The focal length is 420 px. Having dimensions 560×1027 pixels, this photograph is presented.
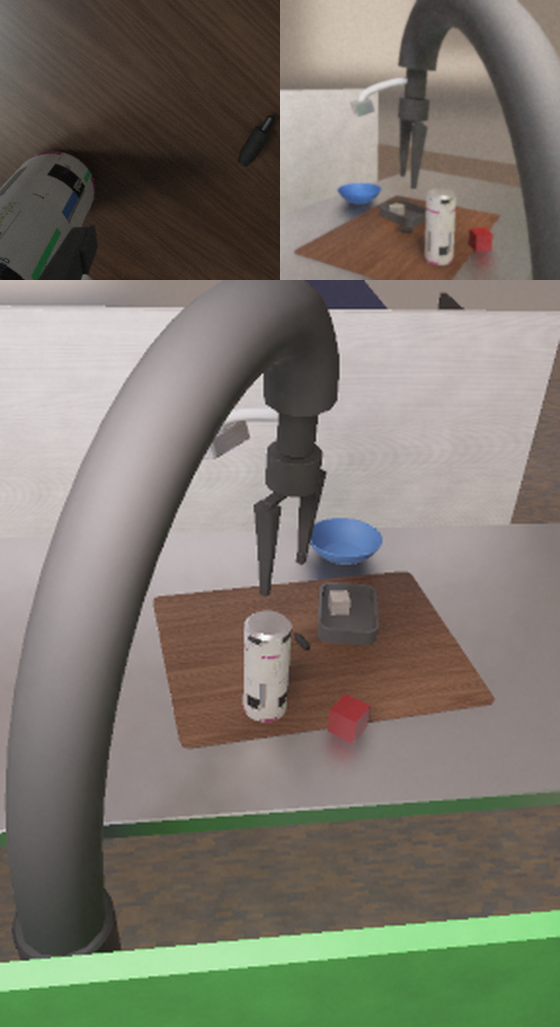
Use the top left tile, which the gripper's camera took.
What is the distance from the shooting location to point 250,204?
0.969ft

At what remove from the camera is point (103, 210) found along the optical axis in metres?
0.308

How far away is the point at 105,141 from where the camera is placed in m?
0.290

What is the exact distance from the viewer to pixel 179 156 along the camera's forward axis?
0.289 metres

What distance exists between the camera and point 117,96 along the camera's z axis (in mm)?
279

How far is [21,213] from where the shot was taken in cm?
21.6

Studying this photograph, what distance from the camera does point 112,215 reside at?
30.9cm

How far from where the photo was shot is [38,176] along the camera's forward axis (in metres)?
0.254
